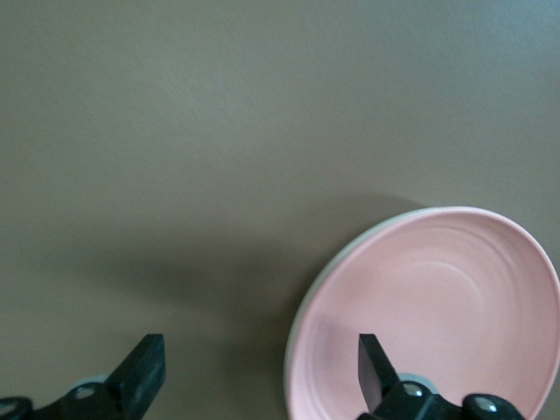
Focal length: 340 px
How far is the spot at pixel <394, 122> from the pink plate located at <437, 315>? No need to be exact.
around 13 centimeters
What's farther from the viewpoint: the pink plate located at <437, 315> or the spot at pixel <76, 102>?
the pink plate located at <437, 315>
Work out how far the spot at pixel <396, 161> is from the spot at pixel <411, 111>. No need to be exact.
around 3 centimeters
